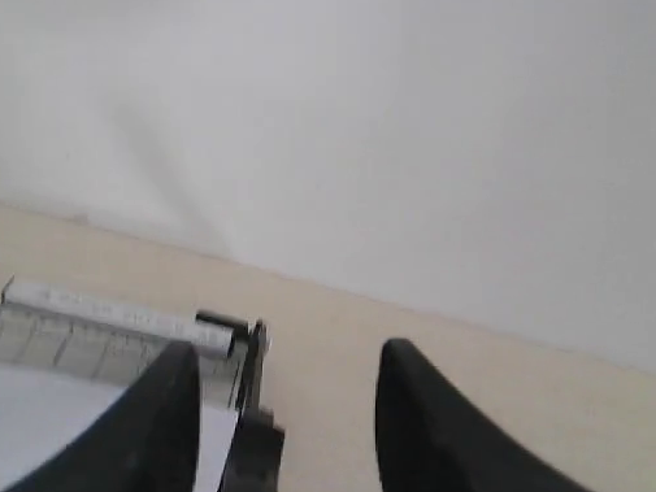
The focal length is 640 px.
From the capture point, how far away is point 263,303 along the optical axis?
58.1 centimetres

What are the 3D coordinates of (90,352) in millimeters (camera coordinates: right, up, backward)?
(-162, -72, -434)

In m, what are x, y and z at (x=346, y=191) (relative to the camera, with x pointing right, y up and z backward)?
(0.016, 0.047, -0.555)

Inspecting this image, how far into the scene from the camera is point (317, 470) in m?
0.45

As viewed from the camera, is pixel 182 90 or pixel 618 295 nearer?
pixel 182 90

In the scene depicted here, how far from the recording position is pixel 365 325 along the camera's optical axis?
59.0cm

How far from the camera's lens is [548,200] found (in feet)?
1.77

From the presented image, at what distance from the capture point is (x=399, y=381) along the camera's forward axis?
0.336 ft

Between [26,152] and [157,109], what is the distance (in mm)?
138

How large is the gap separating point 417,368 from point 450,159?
0.44 meters

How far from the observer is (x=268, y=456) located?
0.23 m

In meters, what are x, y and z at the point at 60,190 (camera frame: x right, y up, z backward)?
(-0.249, 0.052, -0.585)

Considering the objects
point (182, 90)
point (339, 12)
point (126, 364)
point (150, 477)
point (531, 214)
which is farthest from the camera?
point (531, 214)

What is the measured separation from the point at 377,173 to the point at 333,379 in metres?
0.17

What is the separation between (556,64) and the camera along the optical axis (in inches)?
18.67

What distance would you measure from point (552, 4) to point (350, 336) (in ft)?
1.01

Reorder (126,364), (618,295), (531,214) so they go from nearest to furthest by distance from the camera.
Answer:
(126,364)
(531,214)
(618,295)

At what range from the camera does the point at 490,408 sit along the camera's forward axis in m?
0.54

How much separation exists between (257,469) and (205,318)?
0.27 metres

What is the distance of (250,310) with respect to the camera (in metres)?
0.57

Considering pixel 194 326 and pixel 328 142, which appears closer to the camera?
pixel 194 326

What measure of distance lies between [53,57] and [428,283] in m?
0.38

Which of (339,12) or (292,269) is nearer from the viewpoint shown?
(339,12)
